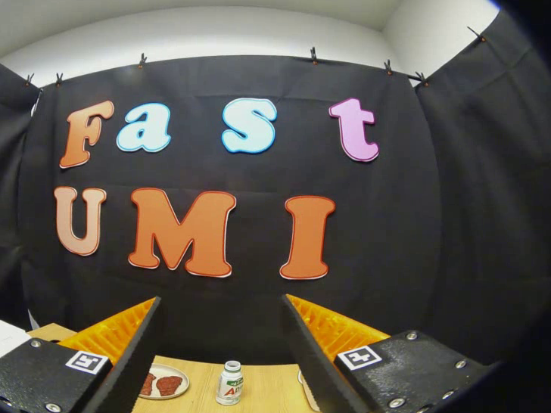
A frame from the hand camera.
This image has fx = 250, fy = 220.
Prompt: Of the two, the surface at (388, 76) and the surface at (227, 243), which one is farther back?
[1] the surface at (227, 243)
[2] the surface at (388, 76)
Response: 2

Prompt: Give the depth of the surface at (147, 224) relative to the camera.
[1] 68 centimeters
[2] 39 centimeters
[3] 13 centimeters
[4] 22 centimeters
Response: 1

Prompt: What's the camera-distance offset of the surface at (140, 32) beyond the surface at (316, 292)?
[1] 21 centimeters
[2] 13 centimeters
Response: 2

